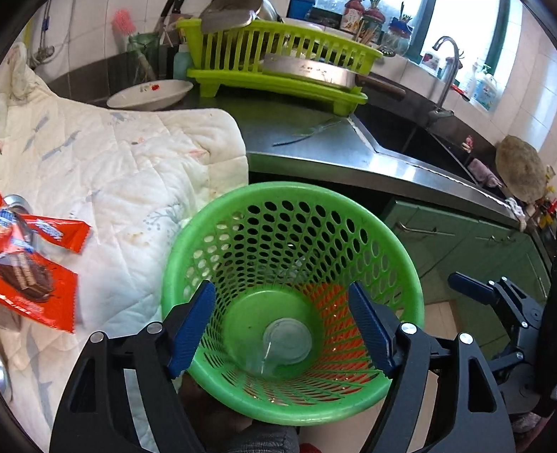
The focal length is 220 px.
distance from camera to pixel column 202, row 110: 26.5 cm
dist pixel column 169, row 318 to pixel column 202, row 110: 28.1 cm
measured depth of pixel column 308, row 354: 35.8 cm
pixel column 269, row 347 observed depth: 35.6 cm
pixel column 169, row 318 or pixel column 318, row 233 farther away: Pixel column 318, row 233
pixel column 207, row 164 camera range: 23.6 cm
